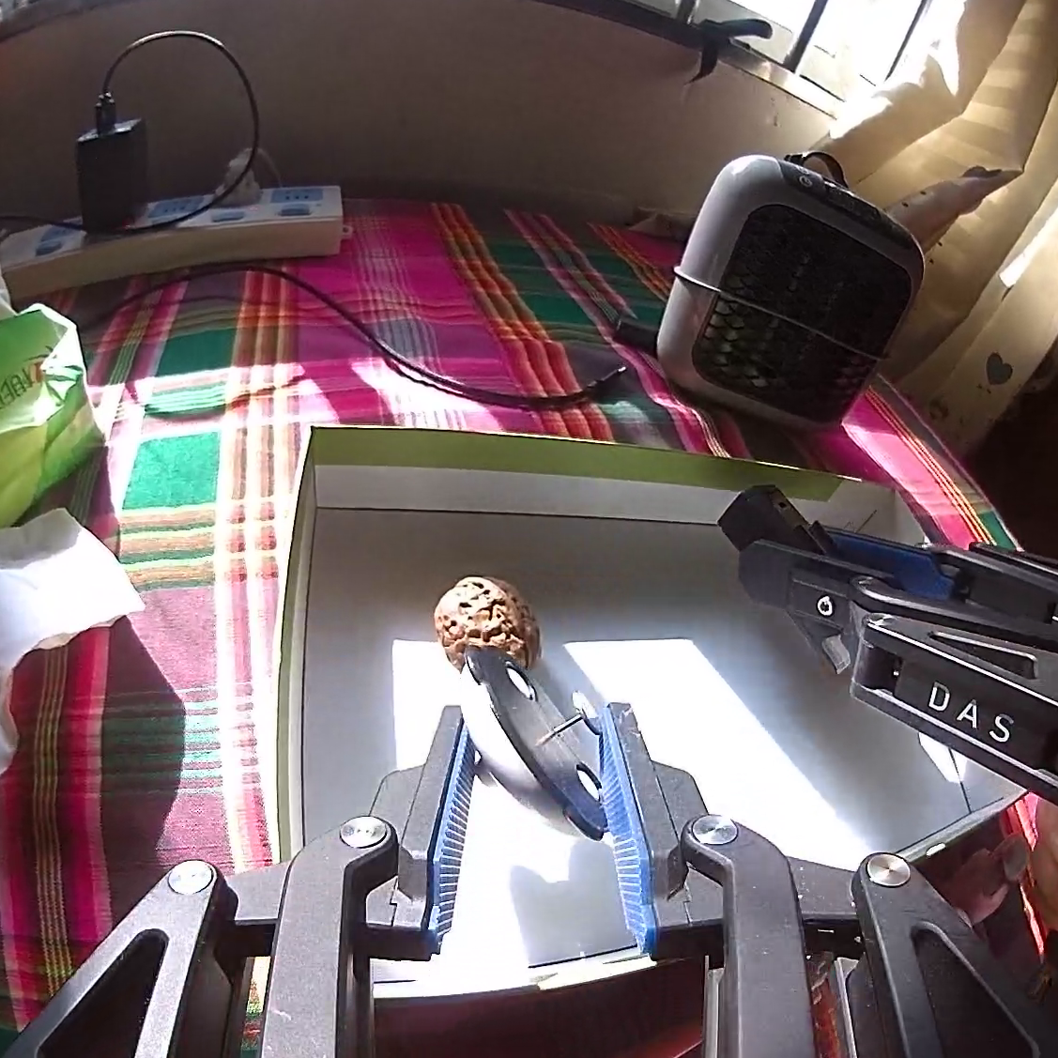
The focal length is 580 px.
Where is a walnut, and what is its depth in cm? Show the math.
Position in the image: (480, 609)
Opposite edges: (434, 624), (535, 620)
Size in pixels = √((535 − 434)² + (624 − 620)²) = 101 px
Real size ≈ 2.6 cm
Distance = focal length × real size / size in pixels = 580 × 2.6 / 101 = 14.9 cm
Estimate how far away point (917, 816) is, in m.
0.17
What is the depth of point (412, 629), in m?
0.16
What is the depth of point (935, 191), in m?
0.36
